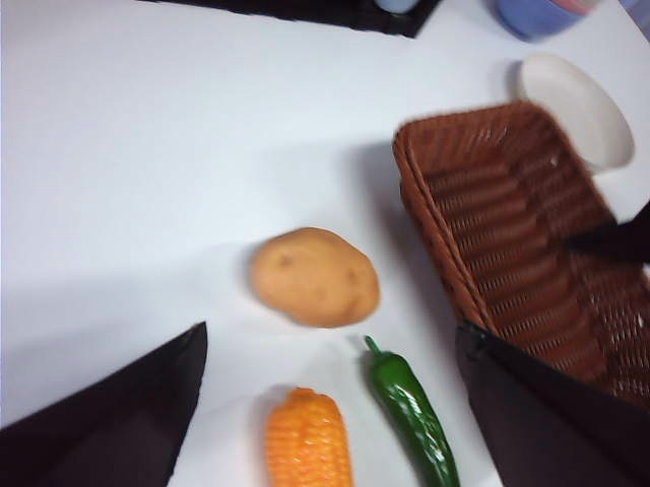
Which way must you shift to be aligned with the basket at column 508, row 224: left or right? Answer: Right.
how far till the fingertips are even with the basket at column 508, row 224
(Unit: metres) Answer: Roughly 0.302 metres.
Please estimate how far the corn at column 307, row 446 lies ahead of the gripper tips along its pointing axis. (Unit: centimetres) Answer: Roughly 8.1 centimetres.
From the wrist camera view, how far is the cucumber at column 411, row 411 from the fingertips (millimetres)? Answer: Roughly 203 millimetres.
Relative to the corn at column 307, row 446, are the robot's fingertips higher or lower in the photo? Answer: Higher.
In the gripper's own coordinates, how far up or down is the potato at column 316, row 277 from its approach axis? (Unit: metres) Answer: Down: 0.052 metres.
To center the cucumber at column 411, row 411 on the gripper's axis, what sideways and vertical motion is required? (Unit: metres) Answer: Right: 0.053 metres, then down: 0.142 metres.
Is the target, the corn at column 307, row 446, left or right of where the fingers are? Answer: Left.
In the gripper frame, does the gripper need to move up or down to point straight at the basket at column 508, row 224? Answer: Down.
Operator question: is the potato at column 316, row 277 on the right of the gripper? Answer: No.
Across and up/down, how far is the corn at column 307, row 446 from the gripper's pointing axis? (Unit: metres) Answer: Left: 0.014 metres, then down: 0.119 metres.
